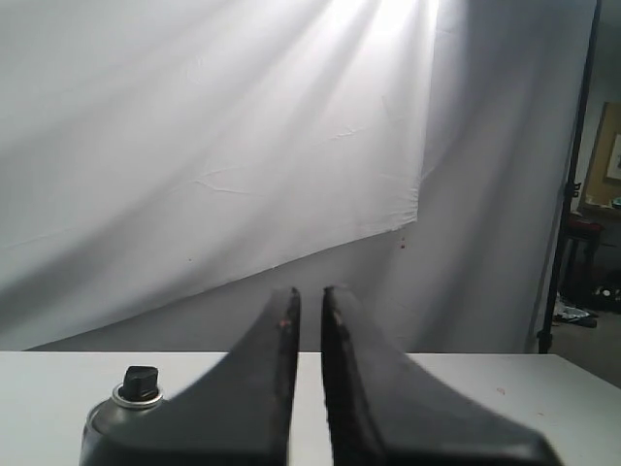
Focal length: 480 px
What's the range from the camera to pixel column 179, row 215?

91.6cm

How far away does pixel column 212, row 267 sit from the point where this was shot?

97.2cm

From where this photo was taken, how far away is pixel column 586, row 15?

120.0cm

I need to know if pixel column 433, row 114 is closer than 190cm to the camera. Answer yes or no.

Yes

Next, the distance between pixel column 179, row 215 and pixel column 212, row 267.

13.1cm

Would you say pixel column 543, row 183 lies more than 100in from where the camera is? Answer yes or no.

No

